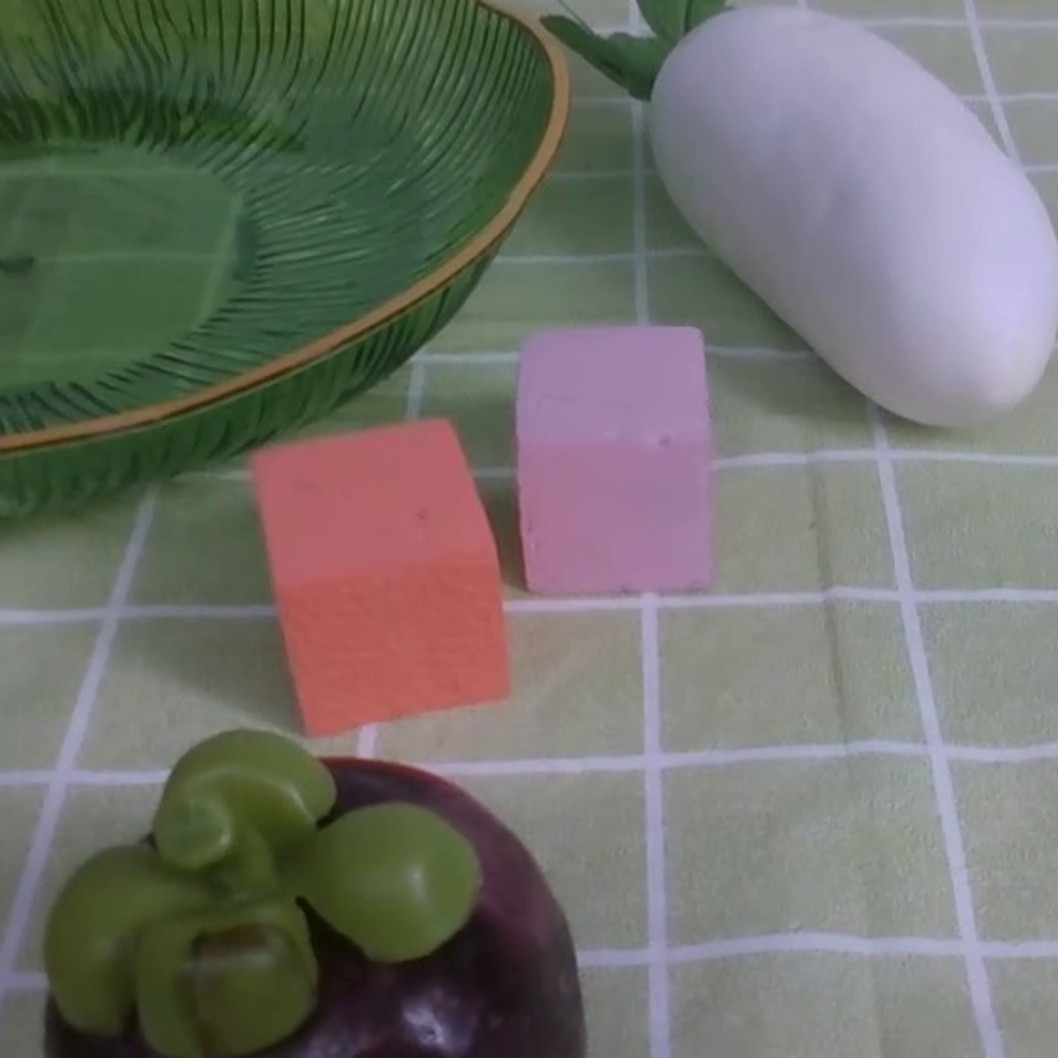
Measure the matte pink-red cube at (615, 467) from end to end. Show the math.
Physical size ~ 4.7 cm
Opposite edges: (613, 329), (617, 593)
Apparent size = sqrt((617 - 613)**2 + (593 - 329)**2) = 264 px
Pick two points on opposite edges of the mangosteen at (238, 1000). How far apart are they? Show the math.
Physical size ~ 6.3 cm
Opposite edges: (50, 1000), (582, 1000)
Apparent size = 582 - 50 = 532 px
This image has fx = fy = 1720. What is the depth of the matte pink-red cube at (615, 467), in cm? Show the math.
Depth = focal length * physical size / apparent size = 1720 * 4.7 / 264 = 30.6 cm
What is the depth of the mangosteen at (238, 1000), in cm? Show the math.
Depth = focal length * physical size / apparent size = 1720 * 6.3 / 532 = 20.4 cm
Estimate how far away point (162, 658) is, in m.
0.302
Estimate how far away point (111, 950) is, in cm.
19.1
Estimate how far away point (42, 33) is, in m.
0.437
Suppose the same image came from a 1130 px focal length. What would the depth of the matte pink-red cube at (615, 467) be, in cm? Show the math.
Depth = focal length * physical size / apparent size = 1130 * 4.7 / 264 = 20.1 cm
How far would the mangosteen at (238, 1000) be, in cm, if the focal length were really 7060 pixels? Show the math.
Depth = focal length * physical size / apparent size = 7060 * 6.3 / 532 = 83.6 cm
